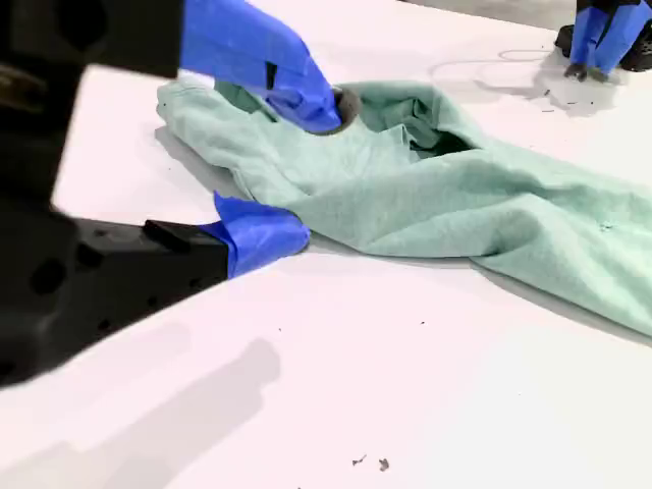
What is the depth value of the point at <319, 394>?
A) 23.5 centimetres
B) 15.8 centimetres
B
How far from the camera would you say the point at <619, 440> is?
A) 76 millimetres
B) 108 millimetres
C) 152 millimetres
C
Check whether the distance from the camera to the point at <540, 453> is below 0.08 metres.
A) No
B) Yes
A
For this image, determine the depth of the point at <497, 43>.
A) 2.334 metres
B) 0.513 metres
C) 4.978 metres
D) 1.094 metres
B
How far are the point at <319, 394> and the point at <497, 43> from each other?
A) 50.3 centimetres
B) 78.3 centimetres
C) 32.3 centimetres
A
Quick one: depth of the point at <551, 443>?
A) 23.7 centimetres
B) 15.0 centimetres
B
